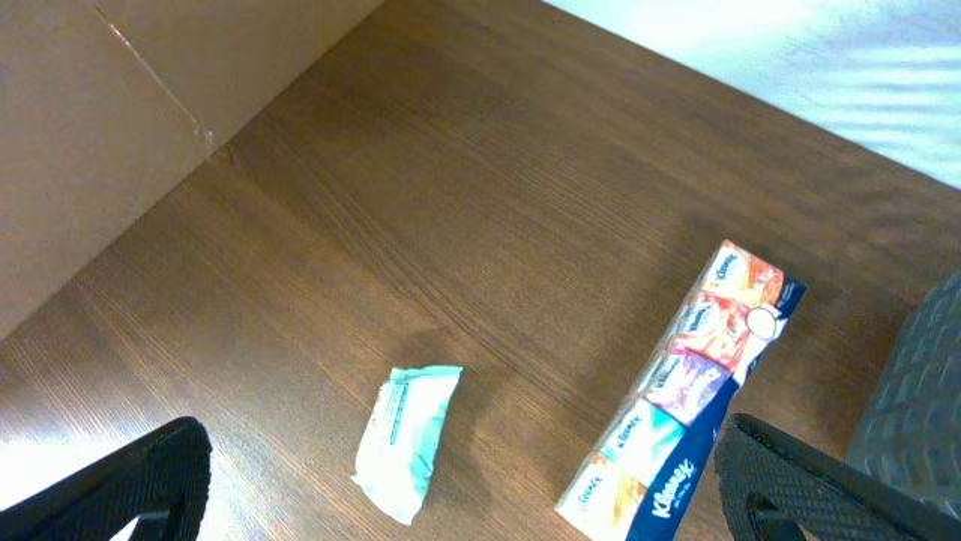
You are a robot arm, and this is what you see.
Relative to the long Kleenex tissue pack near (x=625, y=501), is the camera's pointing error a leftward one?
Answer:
Yes
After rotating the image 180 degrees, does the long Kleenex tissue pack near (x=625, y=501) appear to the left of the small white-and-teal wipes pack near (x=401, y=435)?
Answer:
Yes
